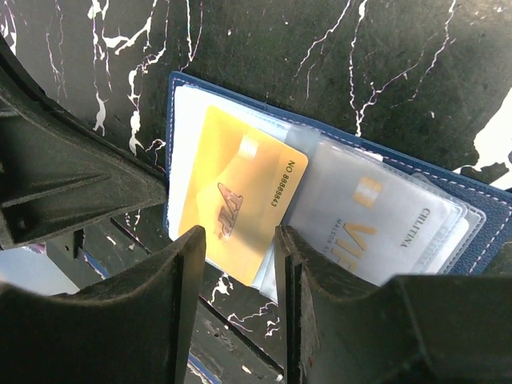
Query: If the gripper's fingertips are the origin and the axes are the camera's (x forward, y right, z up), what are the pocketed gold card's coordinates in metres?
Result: [0.000, 0.003, 0.026]
